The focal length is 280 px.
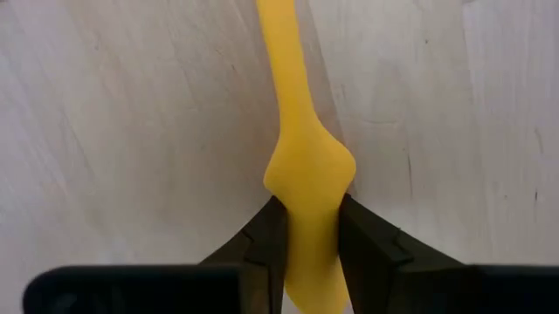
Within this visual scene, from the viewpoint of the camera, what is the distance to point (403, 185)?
0.08m

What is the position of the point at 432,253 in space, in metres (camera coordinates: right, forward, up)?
(0.034, 0.063, -0.021)

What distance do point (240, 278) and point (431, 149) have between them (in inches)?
2.58

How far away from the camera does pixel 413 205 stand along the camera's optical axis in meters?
0.08

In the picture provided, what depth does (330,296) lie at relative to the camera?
98 mm

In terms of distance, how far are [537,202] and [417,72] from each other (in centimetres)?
5.6

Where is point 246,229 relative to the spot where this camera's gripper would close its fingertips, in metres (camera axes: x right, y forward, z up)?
(-0.020, -0.035, 0.000)

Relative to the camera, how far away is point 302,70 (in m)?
0.08

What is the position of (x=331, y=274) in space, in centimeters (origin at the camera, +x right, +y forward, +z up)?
(1.7, 9.5, -3.9)

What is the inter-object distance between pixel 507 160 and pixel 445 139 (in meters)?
0.02

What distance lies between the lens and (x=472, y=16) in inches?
2.61

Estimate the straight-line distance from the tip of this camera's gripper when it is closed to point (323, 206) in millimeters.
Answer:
22

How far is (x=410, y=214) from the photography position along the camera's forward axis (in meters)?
0.09

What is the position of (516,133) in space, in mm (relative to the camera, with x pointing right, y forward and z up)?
(64, 76, 7)

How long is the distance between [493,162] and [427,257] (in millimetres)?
39

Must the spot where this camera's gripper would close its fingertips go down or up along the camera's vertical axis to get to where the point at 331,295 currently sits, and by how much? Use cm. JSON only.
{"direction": "down", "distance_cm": 2.9}

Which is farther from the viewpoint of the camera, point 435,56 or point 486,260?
point 486,260

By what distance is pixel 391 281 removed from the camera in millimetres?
59

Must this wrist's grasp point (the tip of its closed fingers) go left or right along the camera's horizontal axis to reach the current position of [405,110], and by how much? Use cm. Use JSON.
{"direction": "right", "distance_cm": 2.2}

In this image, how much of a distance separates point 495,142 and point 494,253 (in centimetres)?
3.8

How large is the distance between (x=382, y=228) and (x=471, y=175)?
31mm

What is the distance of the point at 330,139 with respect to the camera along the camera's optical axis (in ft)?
0.28

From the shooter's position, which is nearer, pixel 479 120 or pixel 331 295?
pixel 479 120

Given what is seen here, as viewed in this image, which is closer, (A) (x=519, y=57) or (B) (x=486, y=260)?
(A) (x=519, y=57)

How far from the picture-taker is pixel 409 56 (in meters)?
0.07
